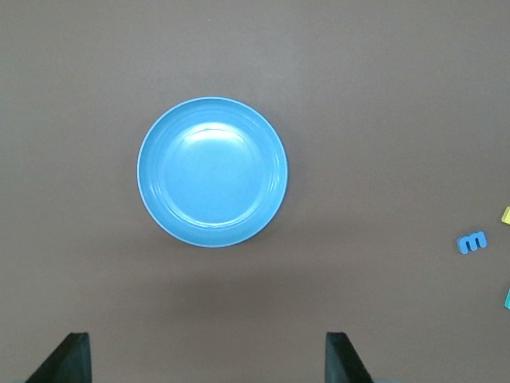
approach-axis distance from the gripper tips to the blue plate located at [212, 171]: 38.6 centimeters
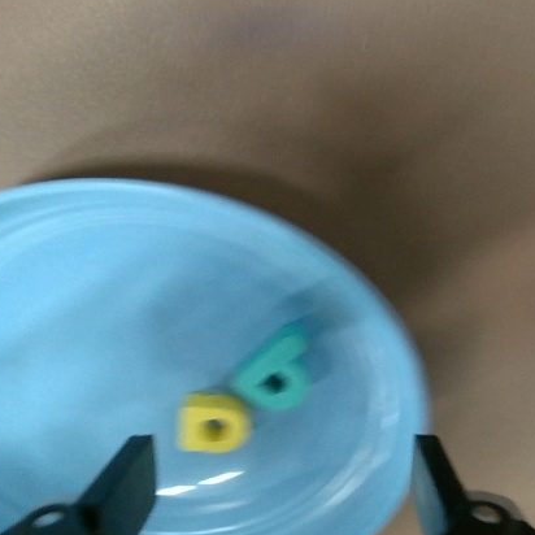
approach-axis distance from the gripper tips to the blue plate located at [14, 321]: 1.4 centimeters
